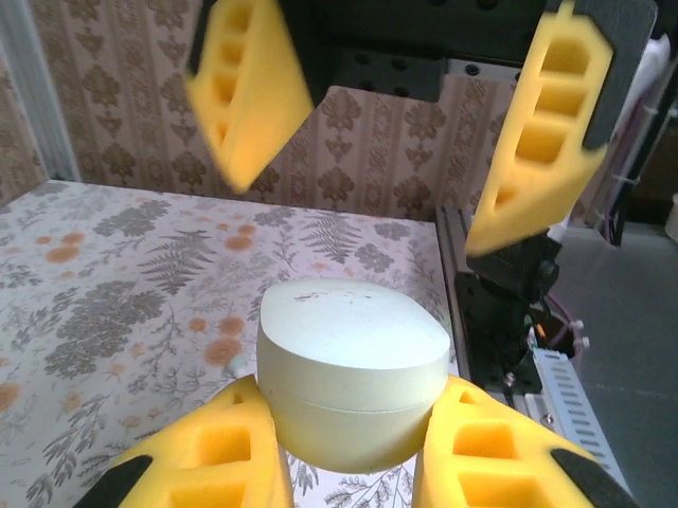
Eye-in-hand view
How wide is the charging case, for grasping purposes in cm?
3.6

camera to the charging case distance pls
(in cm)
7.2

